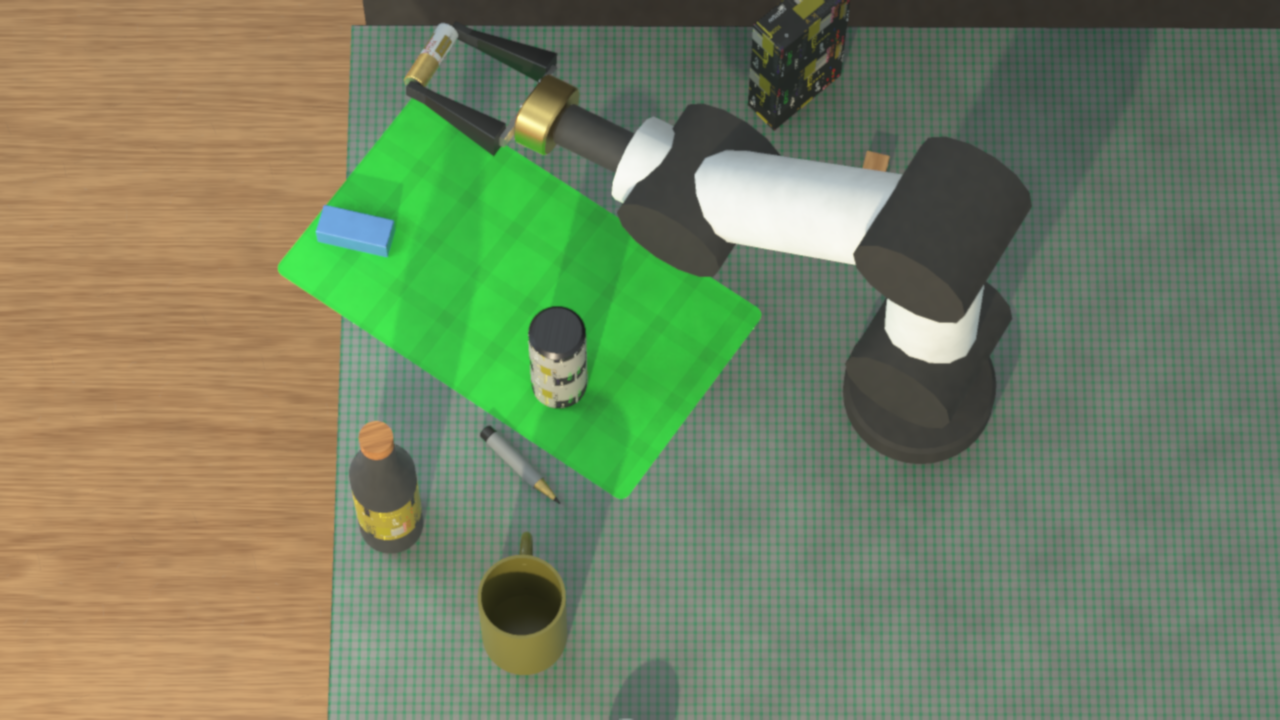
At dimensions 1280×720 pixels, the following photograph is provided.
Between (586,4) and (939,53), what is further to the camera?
(586,4)

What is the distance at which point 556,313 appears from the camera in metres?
3.381

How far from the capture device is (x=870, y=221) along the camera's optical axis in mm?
3154

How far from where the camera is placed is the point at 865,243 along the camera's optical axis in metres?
3.110

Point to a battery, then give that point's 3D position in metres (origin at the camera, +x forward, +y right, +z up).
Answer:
(432,55), at (3.440, -0.193, 0.283)

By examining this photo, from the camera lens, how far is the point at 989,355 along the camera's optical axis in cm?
336.5

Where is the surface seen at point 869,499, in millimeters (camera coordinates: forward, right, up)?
(3458, 215, -130)

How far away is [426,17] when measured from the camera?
12.995 ft

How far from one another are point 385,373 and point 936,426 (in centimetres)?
53.1

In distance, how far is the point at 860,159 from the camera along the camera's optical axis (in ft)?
11.767

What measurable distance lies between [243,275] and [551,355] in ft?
3.173

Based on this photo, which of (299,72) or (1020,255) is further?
(299,72)

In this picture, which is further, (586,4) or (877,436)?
(586,4)

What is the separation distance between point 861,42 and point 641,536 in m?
0.556

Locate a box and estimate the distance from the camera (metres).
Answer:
(355, 231), 3.529 metres

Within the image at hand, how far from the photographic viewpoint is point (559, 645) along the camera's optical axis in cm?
336.8

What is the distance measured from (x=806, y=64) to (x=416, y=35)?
39.8 centimetres

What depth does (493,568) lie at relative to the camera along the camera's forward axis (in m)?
3.314

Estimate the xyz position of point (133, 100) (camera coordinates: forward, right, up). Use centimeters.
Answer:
(433.5, -59.4, 30.4)
